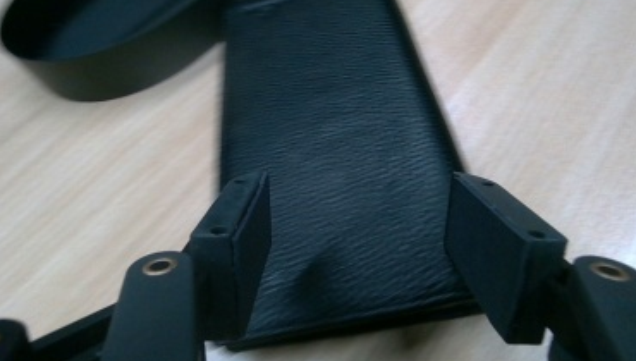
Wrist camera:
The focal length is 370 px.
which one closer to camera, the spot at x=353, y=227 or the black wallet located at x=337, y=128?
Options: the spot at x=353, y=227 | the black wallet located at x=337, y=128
the spot at x=353, y=227
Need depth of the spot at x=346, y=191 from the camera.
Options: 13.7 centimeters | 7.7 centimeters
13.7 centimeters
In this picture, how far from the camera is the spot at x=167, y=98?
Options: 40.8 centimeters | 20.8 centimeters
20.8 centimeters
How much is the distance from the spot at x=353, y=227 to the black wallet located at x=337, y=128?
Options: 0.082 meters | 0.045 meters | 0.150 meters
0.045 meters
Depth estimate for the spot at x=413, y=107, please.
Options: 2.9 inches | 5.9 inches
5.9 inches
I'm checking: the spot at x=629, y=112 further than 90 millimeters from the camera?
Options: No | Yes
Yes
